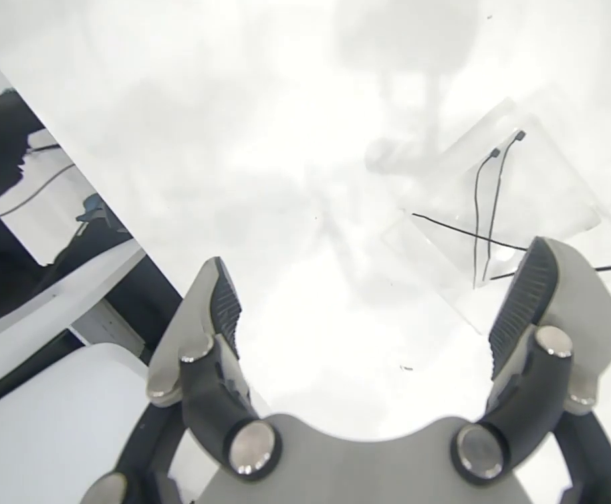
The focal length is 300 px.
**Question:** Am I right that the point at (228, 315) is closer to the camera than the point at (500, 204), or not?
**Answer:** Yep

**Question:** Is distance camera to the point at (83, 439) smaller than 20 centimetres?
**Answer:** Nope

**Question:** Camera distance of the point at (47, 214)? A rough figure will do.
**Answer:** About 159 centimetres

